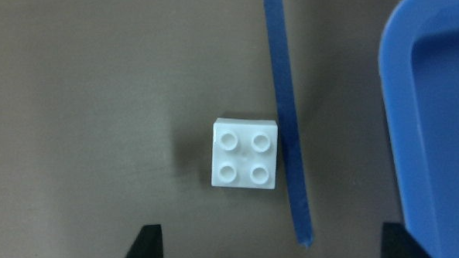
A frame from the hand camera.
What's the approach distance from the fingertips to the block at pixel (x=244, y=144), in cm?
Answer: 2.4 cm or so.
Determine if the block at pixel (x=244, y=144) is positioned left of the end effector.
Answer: Yep
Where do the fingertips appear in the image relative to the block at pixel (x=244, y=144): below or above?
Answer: The fingertips appear below the block at pixel (x=244, y=144) in the image.
